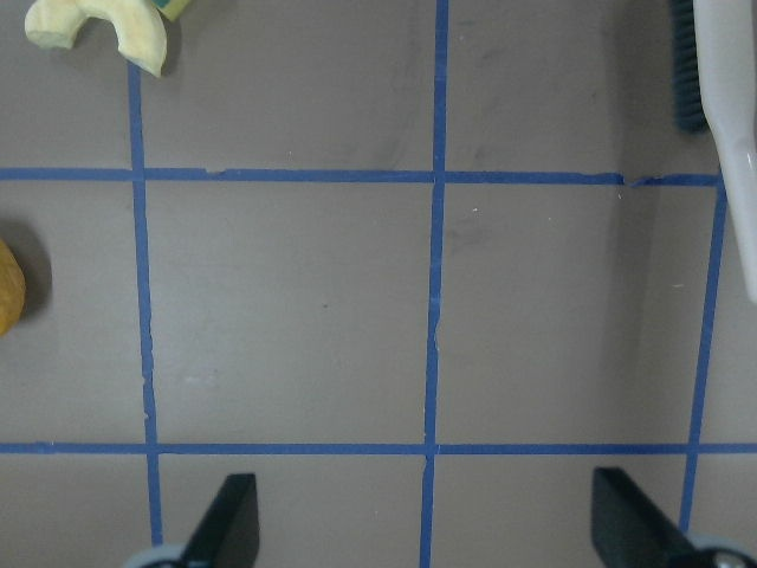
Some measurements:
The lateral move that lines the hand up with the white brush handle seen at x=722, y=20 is 9.1 inches right.
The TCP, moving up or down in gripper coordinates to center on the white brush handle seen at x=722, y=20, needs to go 8.8 inches up.
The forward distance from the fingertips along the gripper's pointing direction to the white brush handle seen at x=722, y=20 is 9.7 inches.
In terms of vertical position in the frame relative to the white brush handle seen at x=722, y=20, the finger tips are further down.
